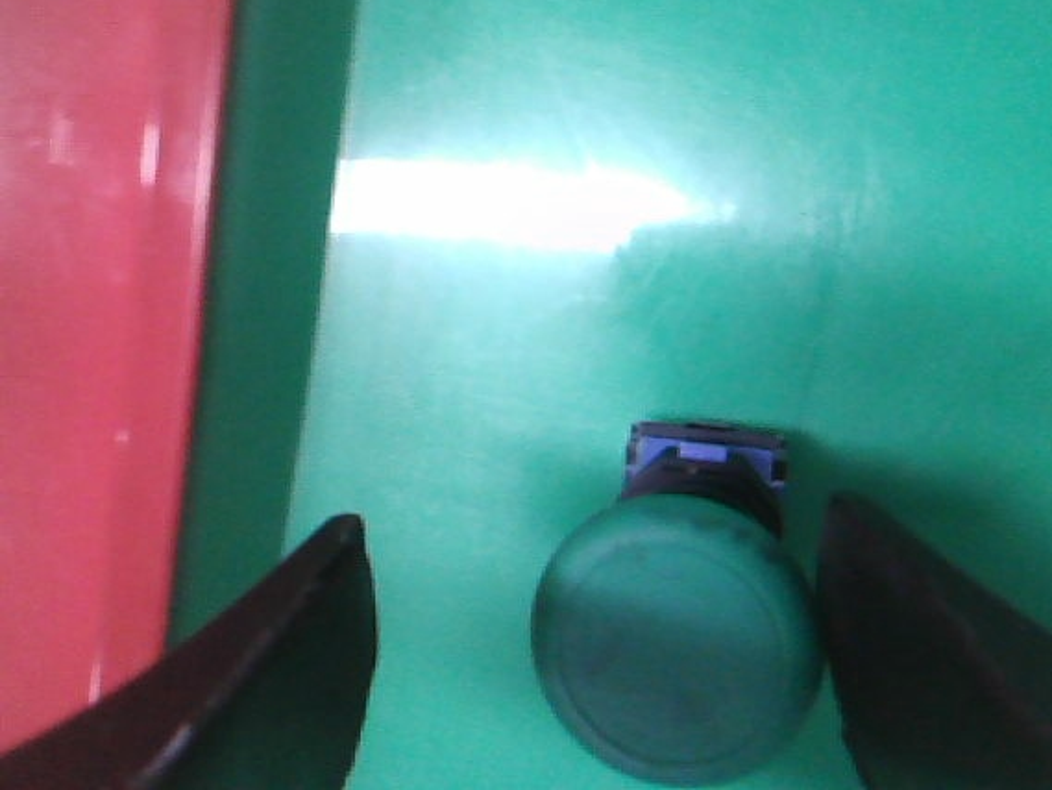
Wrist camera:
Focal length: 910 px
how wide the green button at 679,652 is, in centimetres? About 3.4 cm, judging by the image.
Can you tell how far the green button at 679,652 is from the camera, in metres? Around 0.108 m.
